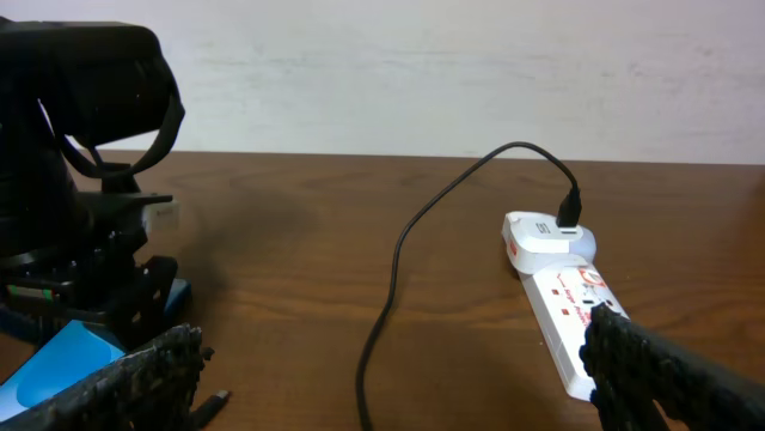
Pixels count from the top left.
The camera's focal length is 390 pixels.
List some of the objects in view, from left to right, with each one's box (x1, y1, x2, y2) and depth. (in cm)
black pen: [192, 390, 231, 429]; 25.9 cm
black usb cable: [355, 141, 582, 431]; 34.2 cm
white power strip: [502, 212, 626, 400]; 32.4 cm

